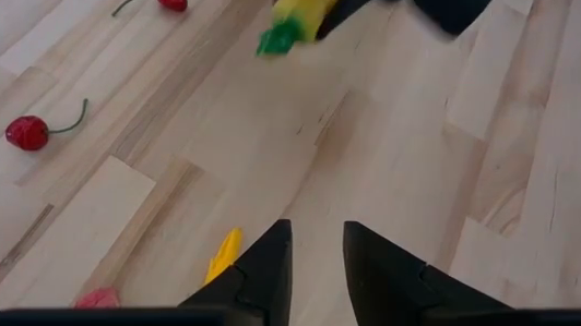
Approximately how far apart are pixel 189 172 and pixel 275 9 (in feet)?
0.458

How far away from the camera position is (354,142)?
12.24 inches

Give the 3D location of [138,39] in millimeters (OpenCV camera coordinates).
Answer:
(-132, -107, 308)

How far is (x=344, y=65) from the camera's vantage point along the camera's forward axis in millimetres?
341

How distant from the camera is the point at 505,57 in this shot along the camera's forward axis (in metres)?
0.389

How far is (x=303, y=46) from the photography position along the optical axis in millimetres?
341

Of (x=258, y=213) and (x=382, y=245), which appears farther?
(x=258, y=213)

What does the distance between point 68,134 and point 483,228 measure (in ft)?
1.134

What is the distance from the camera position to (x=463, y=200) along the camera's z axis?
12.19 inches

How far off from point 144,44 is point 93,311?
31.6cm

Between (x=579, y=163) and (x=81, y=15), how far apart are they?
1.601 ft

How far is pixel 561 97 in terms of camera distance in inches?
15.06

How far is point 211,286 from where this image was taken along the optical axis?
65 mm

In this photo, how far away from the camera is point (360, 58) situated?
0.349 metres

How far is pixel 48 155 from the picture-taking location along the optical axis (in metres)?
0.256

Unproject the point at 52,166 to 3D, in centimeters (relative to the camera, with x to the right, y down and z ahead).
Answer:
(-17.3, 0.2, 25.4)

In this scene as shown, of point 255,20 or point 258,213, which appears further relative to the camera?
point 255,20

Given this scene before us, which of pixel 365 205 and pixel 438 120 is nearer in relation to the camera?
pixel 365 205

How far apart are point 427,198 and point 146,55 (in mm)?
270

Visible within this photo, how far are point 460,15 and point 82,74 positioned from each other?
0.908ft

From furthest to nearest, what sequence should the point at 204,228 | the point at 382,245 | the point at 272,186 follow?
the point at 272,186
the point at 204,228
the point at 382,245

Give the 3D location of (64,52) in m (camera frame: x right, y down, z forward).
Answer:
(-0.186, -0.091, 0.290)

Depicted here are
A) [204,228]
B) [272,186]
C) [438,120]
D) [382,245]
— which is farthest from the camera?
[438,120]
